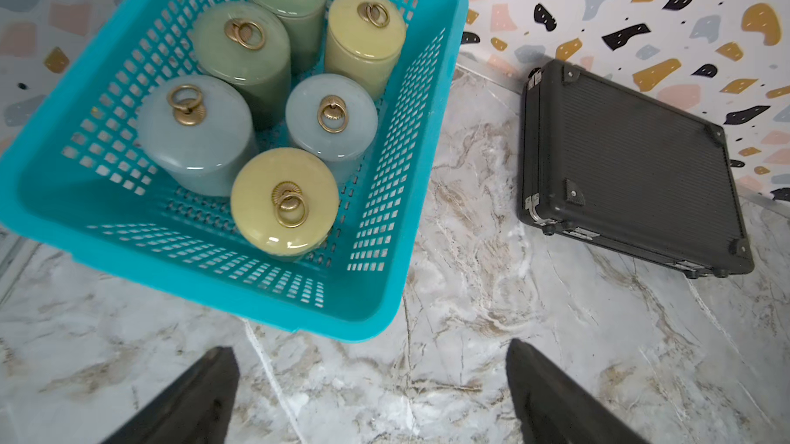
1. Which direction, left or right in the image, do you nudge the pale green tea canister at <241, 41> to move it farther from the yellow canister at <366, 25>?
left
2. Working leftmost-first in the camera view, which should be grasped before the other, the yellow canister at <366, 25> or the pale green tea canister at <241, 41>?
the pale green tea canister
